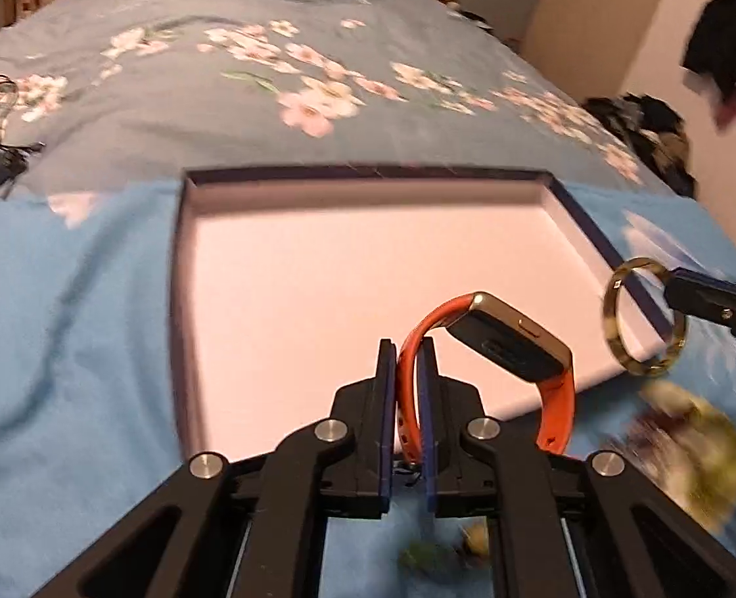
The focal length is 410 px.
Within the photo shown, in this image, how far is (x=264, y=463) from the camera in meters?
0.08

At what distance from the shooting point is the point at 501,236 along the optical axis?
295 mm

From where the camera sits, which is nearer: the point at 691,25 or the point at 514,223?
the point at 514,223

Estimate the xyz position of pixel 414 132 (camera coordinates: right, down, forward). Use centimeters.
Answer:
(6.0, -21.9, 50.1)

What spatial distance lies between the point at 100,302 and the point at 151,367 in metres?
0.05

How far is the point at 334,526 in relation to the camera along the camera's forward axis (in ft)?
0.51

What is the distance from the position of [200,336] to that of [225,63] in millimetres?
449

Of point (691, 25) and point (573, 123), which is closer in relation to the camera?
point (573, 123)

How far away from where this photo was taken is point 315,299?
0.23 m

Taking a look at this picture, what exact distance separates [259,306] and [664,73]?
1991 mm

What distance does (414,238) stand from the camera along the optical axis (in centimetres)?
27.4

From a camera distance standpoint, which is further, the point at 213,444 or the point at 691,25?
the point at 691,25

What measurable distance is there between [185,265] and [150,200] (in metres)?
0.07

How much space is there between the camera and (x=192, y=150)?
385 millimetres

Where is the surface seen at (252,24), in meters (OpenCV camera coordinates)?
(-0.239, -0.521, 0.632)

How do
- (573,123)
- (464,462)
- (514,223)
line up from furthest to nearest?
(573,123)
(514,223)
(464,462)

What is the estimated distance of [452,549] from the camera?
0.15 m

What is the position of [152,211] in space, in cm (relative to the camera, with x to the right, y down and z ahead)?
(-14.5, -5.3, 23.8)

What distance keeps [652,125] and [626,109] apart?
137 mm

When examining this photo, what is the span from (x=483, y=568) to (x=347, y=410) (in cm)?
12.7

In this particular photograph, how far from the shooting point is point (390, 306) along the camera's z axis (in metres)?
0.23

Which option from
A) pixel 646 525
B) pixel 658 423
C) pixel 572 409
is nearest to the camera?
pixel 646 525

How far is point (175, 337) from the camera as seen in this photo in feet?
0.54
